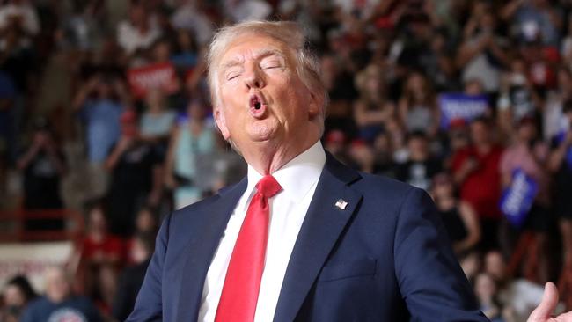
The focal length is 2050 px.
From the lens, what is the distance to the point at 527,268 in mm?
14955

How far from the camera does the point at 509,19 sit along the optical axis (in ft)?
66.2

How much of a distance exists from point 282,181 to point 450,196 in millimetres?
9924

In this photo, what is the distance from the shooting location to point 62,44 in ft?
73.9

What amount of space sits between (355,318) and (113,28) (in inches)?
778

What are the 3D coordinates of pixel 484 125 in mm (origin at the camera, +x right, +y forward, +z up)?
(1518, 15711, 273)

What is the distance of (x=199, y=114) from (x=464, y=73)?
10.9 ft

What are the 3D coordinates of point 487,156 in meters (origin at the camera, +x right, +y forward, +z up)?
(1.52, 15.57, 0.04)

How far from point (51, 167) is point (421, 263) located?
46.9 ft

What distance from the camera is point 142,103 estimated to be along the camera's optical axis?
62.8 feet

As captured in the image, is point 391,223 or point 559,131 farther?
point 559,131

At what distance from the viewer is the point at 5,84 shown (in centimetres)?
1965

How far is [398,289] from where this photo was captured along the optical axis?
13.7 feet

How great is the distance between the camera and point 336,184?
179 inches

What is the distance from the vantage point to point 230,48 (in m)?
4.72

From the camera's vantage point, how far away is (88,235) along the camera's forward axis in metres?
16.8

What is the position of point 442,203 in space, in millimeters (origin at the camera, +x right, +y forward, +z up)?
(1098, 14427, -300)

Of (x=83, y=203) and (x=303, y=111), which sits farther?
(x=83, y=203)

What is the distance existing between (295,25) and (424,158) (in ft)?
34.4

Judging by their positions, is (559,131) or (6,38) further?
(6,38)

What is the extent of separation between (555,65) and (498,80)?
61cm

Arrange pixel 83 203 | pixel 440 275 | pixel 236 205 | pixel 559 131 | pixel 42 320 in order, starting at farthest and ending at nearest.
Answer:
pixel 83 203, pixel 559 131, pixel 42 320, pixel 236 205, pixel 440 275

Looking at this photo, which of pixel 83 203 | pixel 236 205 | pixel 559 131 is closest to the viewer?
pixel 236 205
